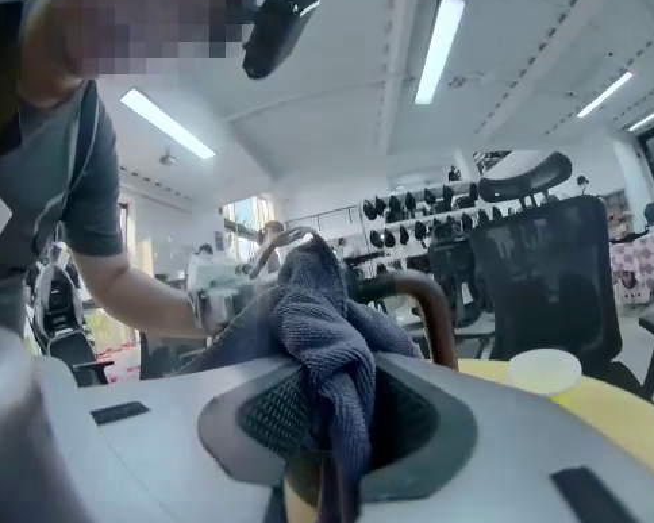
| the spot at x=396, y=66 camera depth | 1.40 meters |
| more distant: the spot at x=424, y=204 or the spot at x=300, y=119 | The spot at x=424, y=204 |
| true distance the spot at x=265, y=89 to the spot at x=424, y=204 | 2.51 meters |
